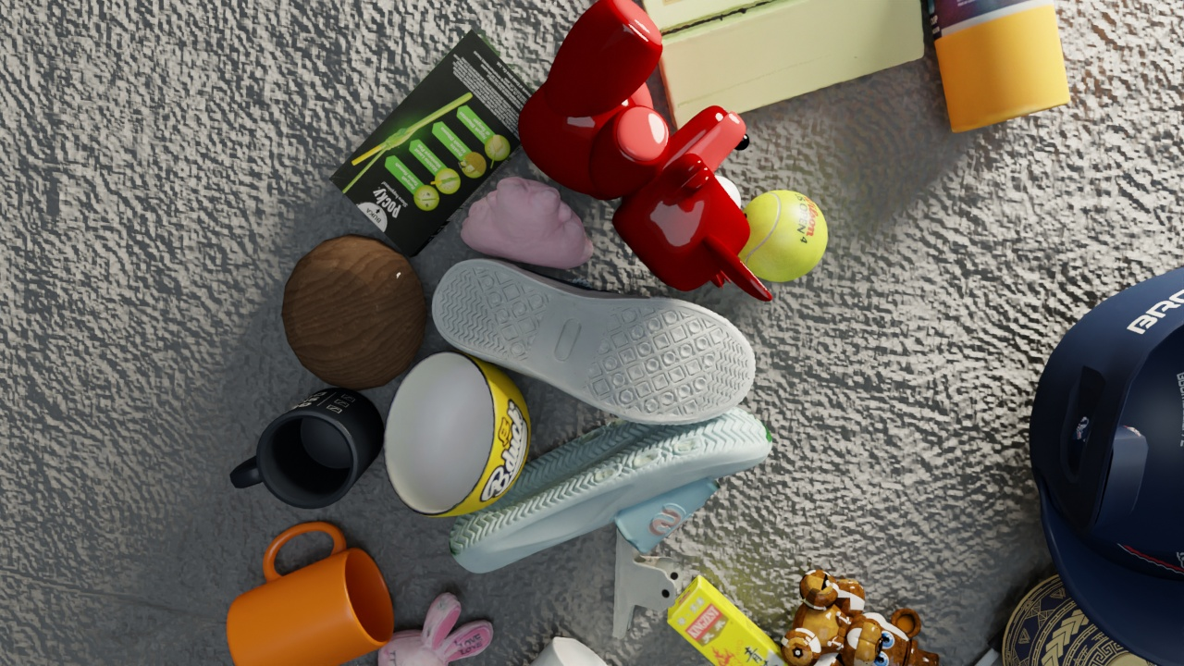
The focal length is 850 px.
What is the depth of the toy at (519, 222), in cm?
59.6
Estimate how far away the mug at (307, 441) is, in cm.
62.6
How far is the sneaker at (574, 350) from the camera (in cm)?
60.9
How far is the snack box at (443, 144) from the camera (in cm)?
61.8
